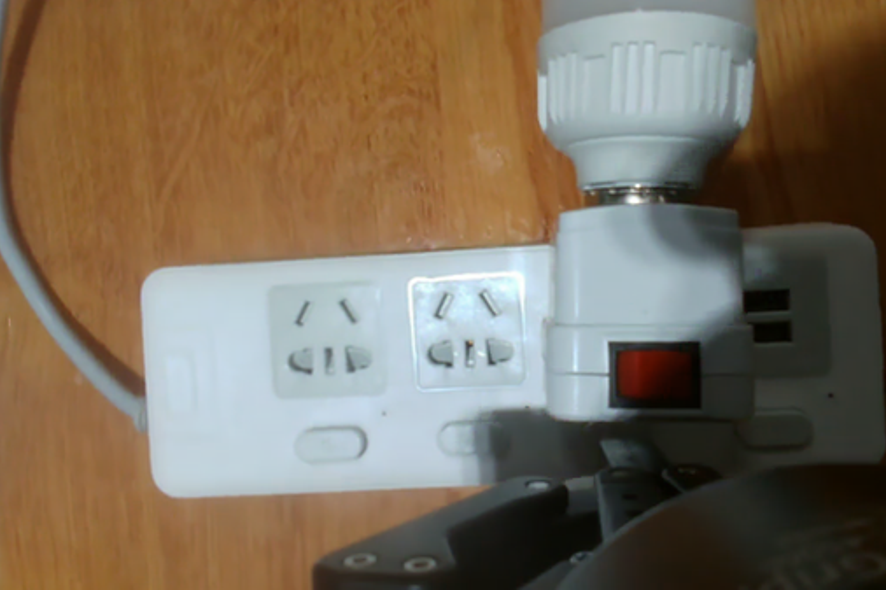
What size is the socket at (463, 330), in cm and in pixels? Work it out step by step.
Real size ≈ 3.3 cm
Edges: (412, 333), (524, 328)
Size in the image = sqrt((524 - 412)^2 + (333 - 328)^2) = 112 px
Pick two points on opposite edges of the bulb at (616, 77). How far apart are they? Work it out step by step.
Real size ≈ 4.6 cm
Edges: (540, 77), (753, 77)
Size in the image = 753 - 540 = 213 px
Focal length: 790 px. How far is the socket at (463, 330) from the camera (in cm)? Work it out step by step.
Distance from the camera = focal length * real size / size in the image = 790 * 3.3 / 112 = 23.3 cm
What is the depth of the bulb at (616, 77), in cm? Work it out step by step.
Distance from the camera = focal length * real size / size in the image = 790 * 4.6 / 213 = 17.1 cm
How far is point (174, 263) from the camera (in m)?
0.27
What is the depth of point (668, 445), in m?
0.22
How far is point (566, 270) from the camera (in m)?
0.17
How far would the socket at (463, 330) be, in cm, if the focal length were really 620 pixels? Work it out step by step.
Distance from the camera = focal length * real size / size in the image = 620 * 3.3 / 112 = 18.3 cm
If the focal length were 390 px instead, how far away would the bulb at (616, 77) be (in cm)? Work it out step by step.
Distance from the camera = focal length * real size / size in the image = 390 * 4.6 / 213 = 8.4 cm
